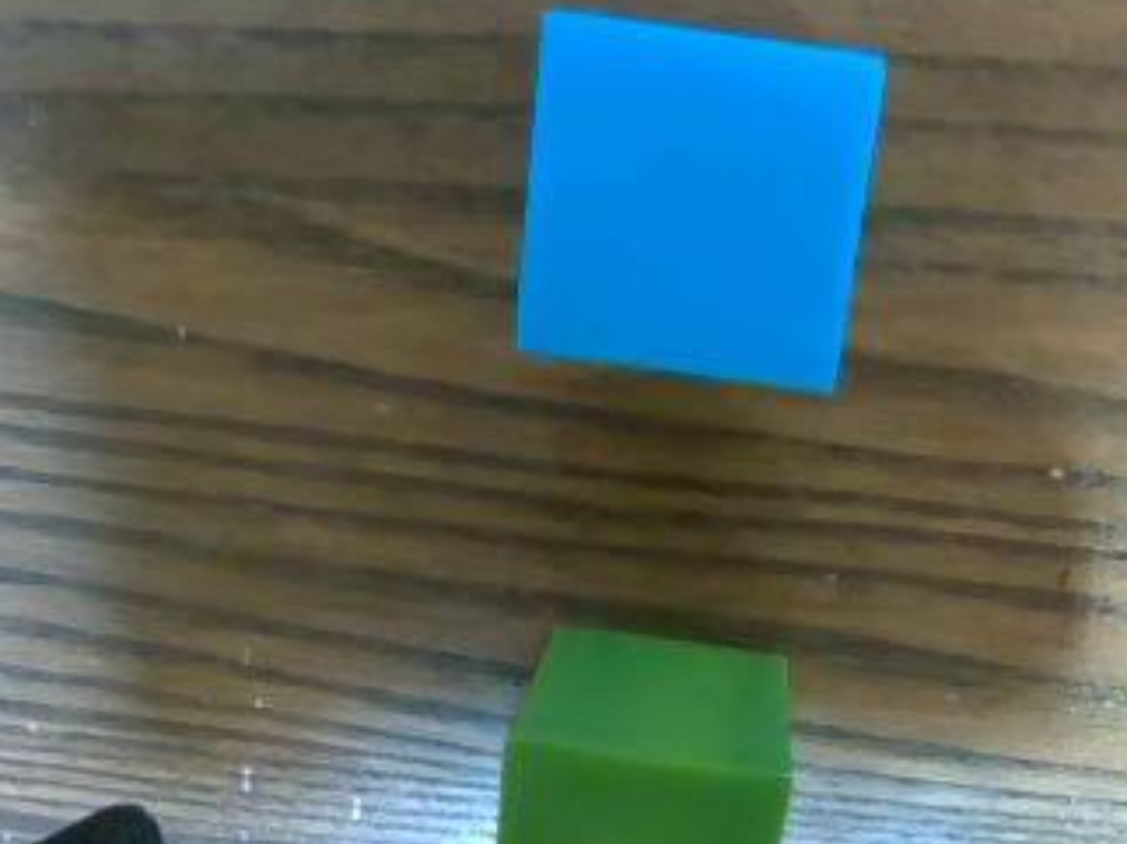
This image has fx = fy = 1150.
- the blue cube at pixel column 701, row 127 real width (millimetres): 25
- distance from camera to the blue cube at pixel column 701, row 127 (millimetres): 85
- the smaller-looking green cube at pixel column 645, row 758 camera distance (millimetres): 101
